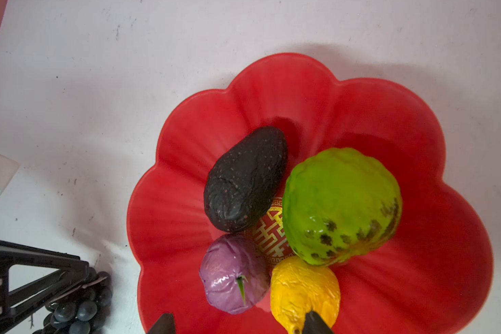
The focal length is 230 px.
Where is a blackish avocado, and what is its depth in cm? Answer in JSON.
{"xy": [244, 180], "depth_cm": 17.2}
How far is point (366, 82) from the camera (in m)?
0.154
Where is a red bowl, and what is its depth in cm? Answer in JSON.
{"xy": [414, 289], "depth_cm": 15.0}
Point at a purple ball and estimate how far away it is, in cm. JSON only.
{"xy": [232, 268], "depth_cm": 17.0}
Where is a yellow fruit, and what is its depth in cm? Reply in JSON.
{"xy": [305, 289], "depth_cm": 15.7}
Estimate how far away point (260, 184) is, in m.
0.174
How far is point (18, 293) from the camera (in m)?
0.220
